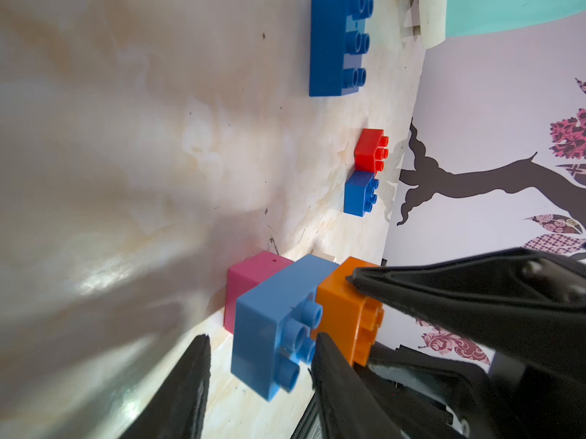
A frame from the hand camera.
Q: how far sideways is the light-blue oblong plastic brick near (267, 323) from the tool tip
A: right by 0.1 in
